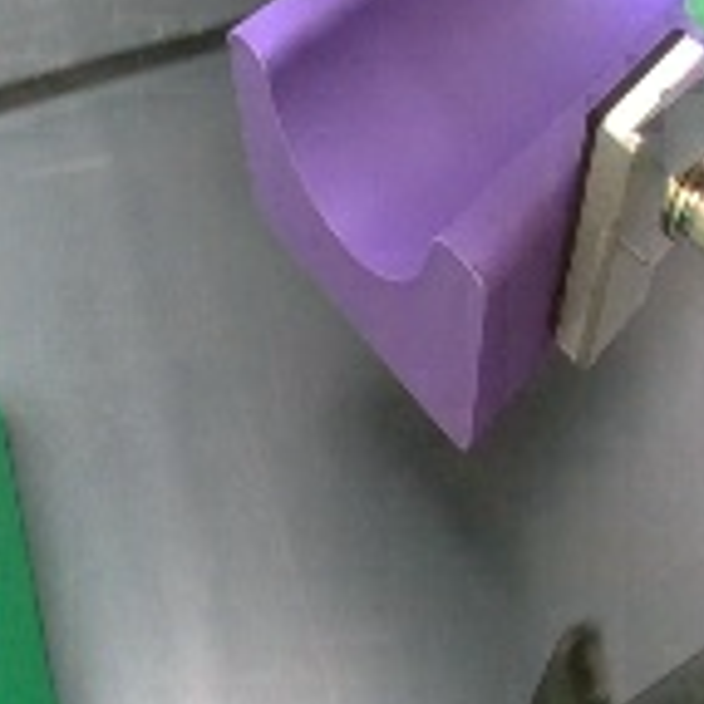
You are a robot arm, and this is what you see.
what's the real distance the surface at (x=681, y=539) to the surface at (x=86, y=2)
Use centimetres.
22.3 centimetres
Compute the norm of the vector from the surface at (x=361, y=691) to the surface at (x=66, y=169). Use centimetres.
15.7 centimetres
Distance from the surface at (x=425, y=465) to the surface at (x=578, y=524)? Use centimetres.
4.1 centimetres
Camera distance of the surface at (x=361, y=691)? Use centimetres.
17.7 centimetres
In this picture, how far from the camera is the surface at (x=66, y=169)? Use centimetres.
25.2 centimetres
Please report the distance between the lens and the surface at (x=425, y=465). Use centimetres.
20.4 centimetres
